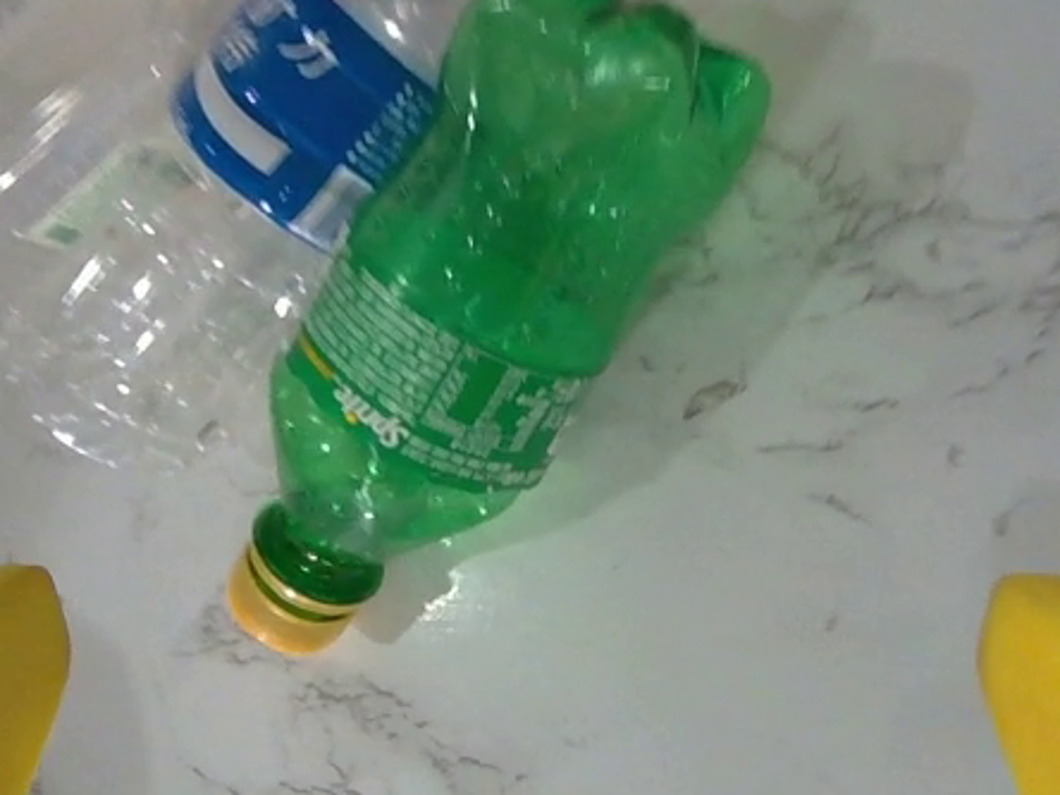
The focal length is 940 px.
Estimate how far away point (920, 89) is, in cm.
20.0
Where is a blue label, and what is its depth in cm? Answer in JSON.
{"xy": [292, 108], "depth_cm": 19.6}
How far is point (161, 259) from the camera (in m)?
0.204
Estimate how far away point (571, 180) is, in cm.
16.3
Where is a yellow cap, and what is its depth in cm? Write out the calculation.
Position in the image: (292, 612)
Edges: (230, 580), (336, 639)
Size in pixels = sqrt((336 - 230)**2 + (639 - 580)**2) = 121 px
Actual size ~ 2.7 cm
Distance = focal length * actual size / size in pixels = 940 * 2.7 / 121 = 21.0 cm
